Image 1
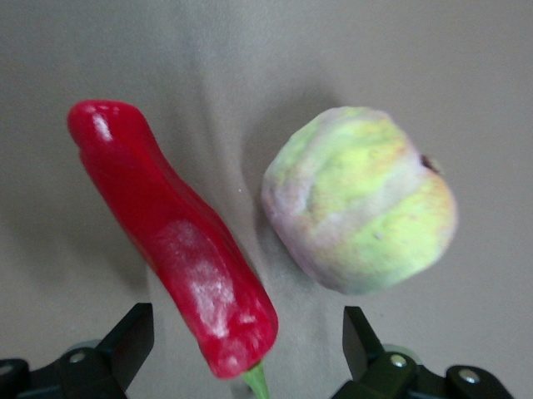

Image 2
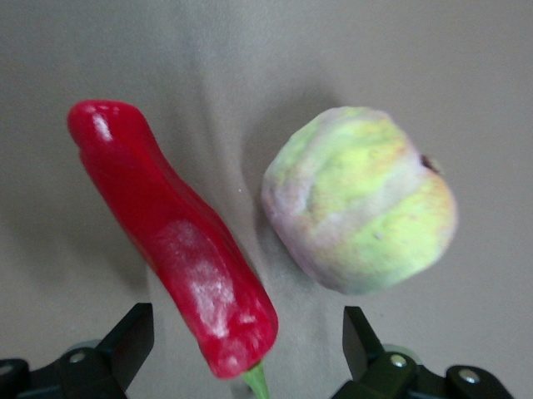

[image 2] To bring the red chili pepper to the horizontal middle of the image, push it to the right.
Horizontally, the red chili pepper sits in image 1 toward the left.
